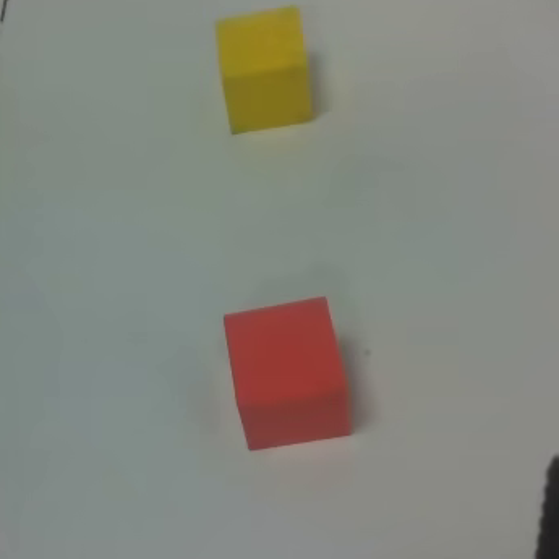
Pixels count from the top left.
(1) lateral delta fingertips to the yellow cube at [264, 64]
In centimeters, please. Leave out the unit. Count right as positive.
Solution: +6.1
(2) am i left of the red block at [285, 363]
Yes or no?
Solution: Yes.
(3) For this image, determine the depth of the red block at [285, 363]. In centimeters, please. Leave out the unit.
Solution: 36.7
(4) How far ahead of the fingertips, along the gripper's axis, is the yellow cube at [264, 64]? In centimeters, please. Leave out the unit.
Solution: 35.6
